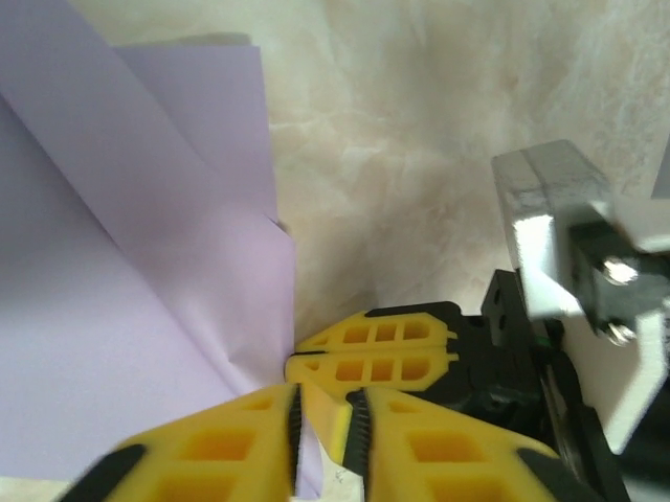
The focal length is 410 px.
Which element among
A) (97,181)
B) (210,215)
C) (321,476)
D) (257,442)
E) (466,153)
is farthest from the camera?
(466,153)

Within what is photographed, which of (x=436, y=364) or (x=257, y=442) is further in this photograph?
(x=436, y=364)

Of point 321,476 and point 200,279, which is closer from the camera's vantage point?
point 200,279

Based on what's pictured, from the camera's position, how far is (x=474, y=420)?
7.3 cm

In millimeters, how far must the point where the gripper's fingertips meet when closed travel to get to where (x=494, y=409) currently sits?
61

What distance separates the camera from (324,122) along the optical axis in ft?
0.50

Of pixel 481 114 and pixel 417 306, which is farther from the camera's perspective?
pixel 481 114

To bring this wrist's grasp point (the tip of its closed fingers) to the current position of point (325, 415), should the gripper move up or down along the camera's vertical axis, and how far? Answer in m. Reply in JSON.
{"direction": "down", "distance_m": 0.022}

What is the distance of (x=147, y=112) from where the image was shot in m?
0.11

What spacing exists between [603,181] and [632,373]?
0.170 feet

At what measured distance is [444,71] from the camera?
0.616 feet

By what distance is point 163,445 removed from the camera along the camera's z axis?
0.06 m

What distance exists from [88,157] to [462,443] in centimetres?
10.9

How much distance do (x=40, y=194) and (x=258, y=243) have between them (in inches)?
2.59

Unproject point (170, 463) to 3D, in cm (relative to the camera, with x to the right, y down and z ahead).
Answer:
(-2.3, 3.1, 5.9)

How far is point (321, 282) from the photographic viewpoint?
0.563ft

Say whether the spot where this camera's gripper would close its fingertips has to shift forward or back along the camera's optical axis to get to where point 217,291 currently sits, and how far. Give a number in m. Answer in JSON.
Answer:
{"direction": "forward", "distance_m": 0.047}

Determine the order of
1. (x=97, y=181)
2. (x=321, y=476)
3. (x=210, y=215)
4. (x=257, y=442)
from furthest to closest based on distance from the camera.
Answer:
(x=321, y=476), (x=210, y=215), (x=97, y=181), (x=257, y=442)

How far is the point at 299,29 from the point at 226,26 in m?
0.03

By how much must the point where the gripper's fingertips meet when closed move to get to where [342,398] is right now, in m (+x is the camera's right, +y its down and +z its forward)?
(0.004, 0.013, 0.042)

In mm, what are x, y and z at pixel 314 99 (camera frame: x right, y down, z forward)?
(-5, -55, 147)

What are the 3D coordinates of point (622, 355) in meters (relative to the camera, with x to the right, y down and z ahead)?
(0.079, 0.027, 0.109)

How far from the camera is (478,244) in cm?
24.8

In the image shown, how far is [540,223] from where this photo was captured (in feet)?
0.33

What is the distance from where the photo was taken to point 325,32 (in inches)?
5.60

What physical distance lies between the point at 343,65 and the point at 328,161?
35 millimetres

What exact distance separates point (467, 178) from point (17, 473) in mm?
220
